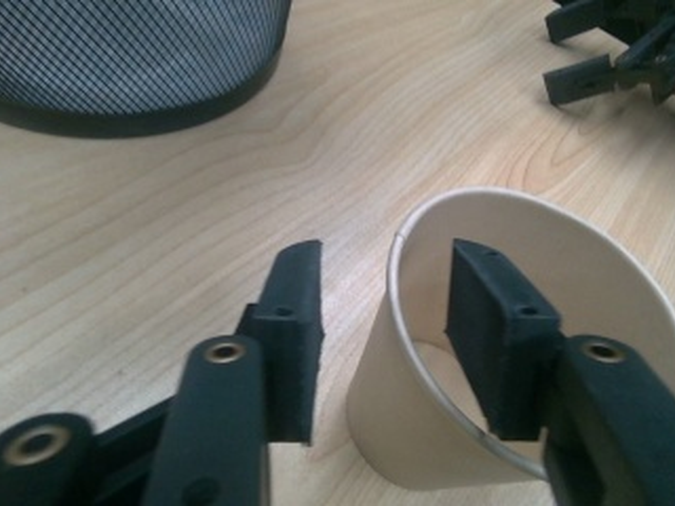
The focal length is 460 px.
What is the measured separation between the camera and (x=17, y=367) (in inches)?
5.94

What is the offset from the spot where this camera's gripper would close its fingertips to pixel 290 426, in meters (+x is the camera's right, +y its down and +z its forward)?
(-0.019, 0.024, -0.033)

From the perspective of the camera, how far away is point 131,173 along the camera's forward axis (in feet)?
0.68

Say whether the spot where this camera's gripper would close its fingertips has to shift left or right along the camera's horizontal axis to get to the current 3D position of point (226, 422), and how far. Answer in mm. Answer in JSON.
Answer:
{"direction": "left", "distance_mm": 24}

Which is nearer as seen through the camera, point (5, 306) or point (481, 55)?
point (5, 306)

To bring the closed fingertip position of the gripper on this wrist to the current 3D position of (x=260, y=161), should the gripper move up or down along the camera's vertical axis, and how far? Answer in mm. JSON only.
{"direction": "up", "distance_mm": 53}

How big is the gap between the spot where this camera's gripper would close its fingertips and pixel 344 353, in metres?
0.08

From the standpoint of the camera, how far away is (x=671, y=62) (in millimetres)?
281

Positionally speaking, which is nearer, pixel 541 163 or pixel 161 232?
pixel 161 232

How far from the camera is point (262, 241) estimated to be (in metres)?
0.20

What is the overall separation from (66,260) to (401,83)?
226 mm

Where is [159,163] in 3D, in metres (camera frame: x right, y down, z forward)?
(-0.084, -0.042, 0.214)

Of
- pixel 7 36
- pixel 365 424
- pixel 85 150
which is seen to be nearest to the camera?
pixel 365 424

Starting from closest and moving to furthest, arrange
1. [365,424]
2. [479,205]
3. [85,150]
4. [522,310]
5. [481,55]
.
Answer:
1. [522,310]
2. [479,205]
3. [365,424]
4. [85,150]
5. [481,55]

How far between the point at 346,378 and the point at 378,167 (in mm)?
121

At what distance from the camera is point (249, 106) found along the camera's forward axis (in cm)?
25.1

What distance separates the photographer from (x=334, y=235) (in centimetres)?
21.4

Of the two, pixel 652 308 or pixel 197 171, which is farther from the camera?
pixel 197 171

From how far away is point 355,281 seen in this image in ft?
0.66

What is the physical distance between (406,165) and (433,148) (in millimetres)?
27

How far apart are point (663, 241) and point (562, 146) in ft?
0.28

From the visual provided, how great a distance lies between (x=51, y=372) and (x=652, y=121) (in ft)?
1.39

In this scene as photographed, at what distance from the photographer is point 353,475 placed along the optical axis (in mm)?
157

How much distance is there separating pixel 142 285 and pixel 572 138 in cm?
28.9

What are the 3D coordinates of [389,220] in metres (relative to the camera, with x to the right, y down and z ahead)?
(0.026, -0.016, 0.228)

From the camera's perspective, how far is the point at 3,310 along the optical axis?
0.525 feet

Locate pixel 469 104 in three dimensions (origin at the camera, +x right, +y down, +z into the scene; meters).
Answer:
(0.089, -0.100, 0.307)
